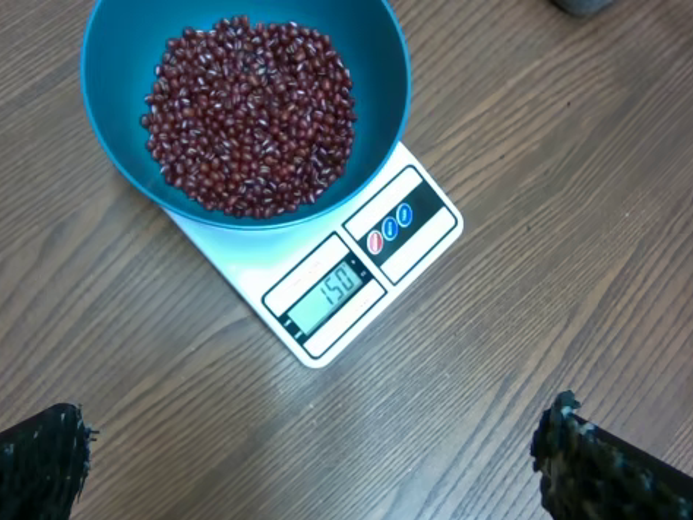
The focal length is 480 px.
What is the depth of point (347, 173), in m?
0.29
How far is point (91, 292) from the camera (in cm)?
31.1
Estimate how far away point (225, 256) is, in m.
0.30
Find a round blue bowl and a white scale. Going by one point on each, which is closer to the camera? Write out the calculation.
Round blue bowl: at (133, 24), depth ≈ 26.1 cm
White scale: at (319, 272), depth ≈ 31.3 cm
Comparison: 26.1 < 31.3
Closer: round blue bowl
